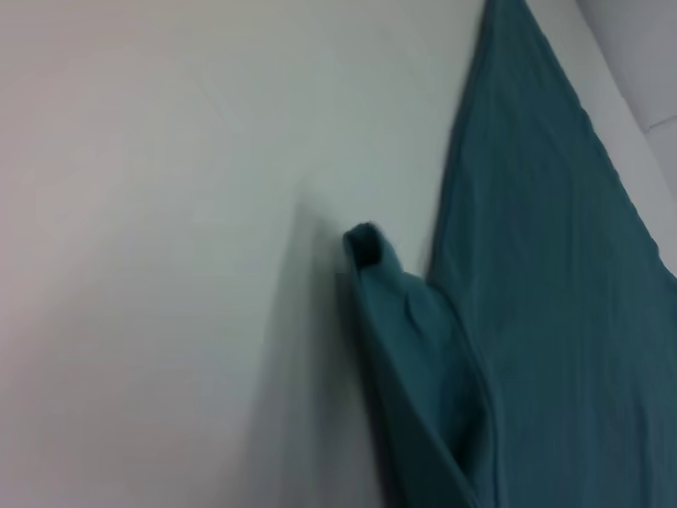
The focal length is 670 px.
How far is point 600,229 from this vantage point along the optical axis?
583mm

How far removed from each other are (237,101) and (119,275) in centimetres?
8.7

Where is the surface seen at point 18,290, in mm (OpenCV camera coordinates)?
(-69, 8, 145)

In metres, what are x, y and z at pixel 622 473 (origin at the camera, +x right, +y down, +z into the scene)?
(0.180, 0.139, 0.430)

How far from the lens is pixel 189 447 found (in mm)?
169

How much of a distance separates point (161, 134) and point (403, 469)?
13.8cm

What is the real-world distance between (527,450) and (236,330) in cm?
18.8

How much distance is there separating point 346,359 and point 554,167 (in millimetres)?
352

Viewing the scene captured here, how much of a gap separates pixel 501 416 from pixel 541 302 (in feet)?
0.402

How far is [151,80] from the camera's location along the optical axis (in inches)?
7.81

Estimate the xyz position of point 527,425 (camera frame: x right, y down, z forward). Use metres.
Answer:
(0.092, 0.084, 0.330)

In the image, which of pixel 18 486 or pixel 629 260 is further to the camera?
pixel 629 260

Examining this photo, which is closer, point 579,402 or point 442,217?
point 442,217

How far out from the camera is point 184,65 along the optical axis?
213 millimetres

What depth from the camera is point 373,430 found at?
0.235 meters

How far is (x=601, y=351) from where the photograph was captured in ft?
1.563

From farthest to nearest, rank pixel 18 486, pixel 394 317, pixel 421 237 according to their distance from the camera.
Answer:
pixel 421 237 → pixel 394 317 → pixel 18 486

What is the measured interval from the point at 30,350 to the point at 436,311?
180 mm

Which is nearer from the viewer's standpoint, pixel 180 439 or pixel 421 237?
pixel 180 439

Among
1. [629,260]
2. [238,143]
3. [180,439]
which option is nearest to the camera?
[180,439]

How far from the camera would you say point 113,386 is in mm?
157

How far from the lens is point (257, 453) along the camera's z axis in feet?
0.614

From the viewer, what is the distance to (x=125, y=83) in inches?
7.45
